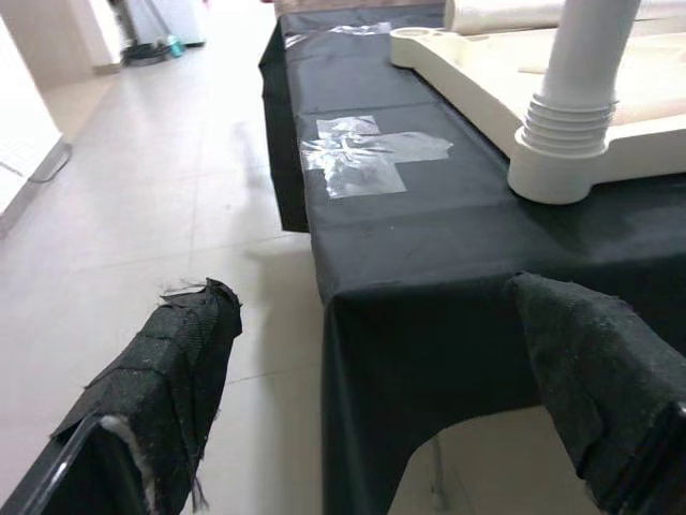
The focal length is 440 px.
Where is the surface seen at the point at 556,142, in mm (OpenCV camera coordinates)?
(124, -67, 252)

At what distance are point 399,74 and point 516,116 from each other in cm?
22.6

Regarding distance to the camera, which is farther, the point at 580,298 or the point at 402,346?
the point at 402,346

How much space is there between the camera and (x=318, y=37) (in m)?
0.67

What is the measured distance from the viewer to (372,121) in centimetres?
40.2

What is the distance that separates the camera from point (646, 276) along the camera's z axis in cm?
22.9

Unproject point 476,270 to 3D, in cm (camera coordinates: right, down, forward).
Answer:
(7.0, 0.8, 23.1)

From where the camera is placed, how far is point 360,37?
2.161ft

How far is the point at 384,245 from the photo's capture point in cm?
25.4

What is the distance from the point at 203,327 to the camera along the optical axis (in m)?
0.08

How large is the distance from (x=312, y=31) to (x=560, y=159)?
0.57m

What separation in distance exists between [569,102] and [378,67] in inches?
13.23

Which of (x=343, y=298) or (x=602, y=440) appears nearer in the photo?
(x=602, y=440)

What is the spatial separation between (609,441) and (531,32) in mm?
536

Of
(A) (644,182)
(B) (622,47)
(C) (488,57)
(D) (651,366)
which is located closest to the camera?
(D) (651,366)

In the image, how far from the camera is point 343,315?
22.5 cm

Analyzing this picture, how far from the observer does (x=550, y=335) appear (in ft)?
0.29

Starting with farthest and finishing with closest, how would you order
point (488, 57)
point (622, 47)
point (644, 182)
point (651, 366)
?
point (488, 57) → point (644, 182) → point (622, 47) → point (651, 366)

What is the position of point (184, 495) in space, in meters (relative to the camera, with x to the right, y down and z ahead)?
(-0.028, 0.042, 0.076)

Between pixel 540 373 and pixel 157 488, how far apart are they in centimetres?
7.5

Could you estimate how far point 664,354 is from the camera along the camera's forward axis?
0.217 ft

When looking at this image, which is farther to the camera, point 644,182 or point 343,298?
point 644,182

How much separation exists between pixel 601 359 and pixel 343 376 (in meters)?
0.17
